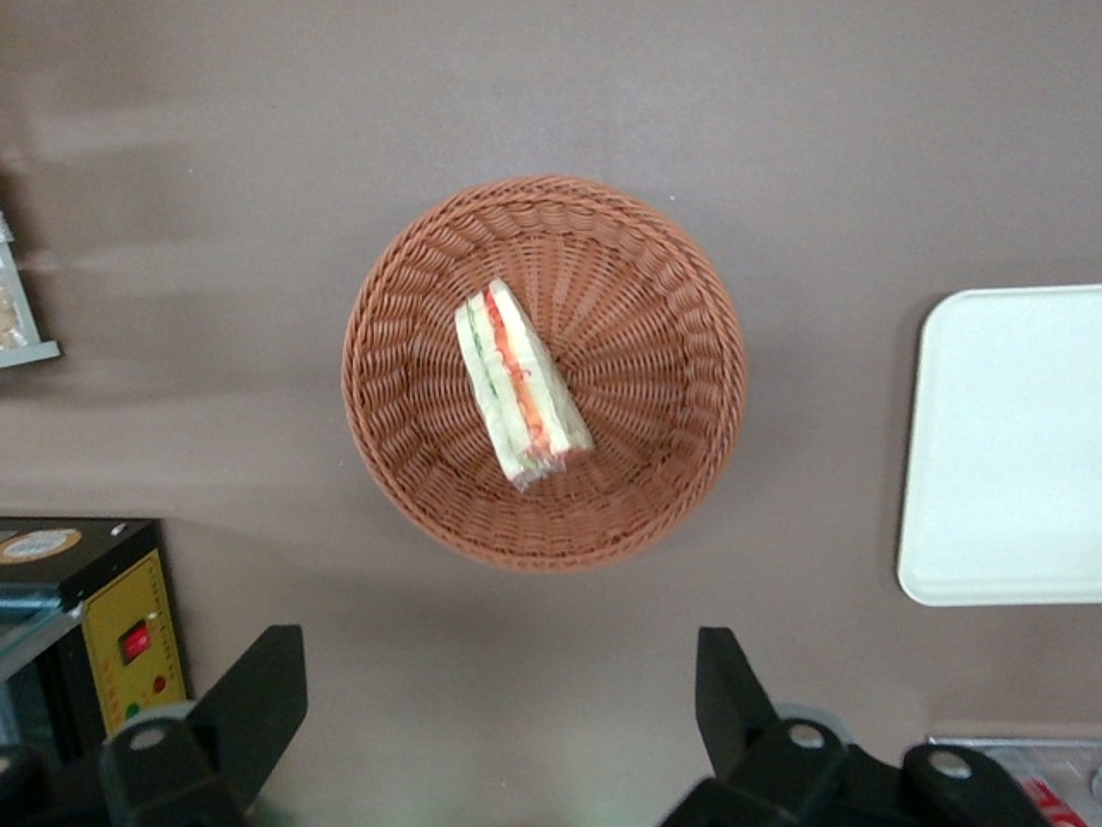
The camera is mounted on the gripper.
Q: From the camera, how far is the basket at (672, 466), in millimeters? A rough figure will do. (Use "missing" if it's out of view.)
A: Roughly 520 millimeters.
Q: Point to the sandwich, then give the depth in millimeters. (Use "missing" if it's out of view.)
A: (517, 388), 441 millimeters
